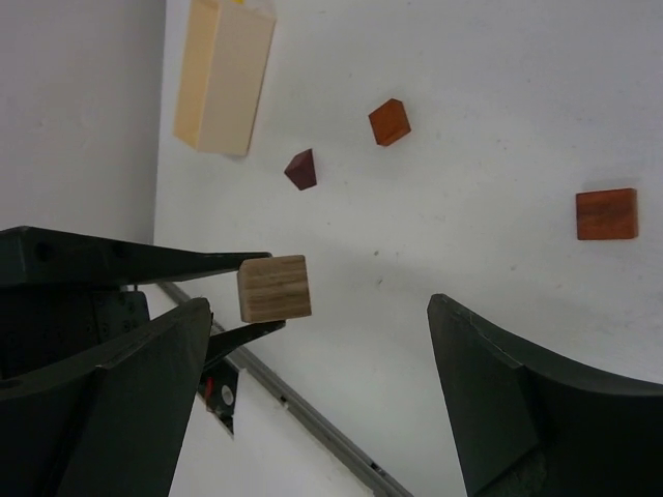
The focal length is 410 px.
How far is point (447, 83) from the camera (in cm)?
32.2
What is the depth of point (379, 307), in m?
0.39
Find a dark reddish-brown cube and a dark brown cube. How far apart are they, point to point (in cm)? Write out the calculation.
Dark reddish-brown cube: at (300, 171), depth: about 43.6 cm
Dark brown cube: at (606, 214), depth: about 24.0 cm
Difference across the image: about 20.6 cm
Depth difference = 43.6 - 24.0 = 19.6 cm
Total distance = sqrt(difference across the image^2 + depth difference^2) = sqrt(20.6^2 + 19.6^2) = 28.4 cm
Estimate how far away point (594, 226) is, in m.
0.24
